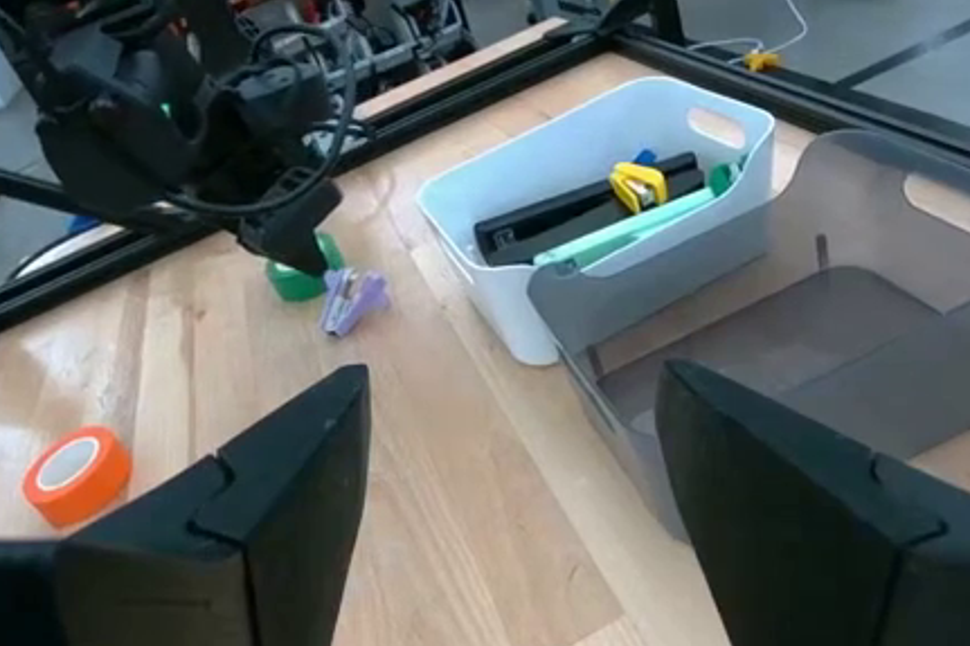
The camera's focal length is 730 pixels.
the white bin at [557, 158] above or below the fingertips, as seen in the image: above
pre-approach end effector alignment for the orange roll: left: 24.3 centimetres and down: 23.0 centimetres
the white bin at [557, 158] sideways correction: right: 6.9 centimetres
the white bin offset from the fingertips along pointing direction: 40.9 centimetres
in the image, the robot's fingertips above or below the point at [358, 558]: above
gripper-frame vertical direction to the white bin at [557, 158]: down
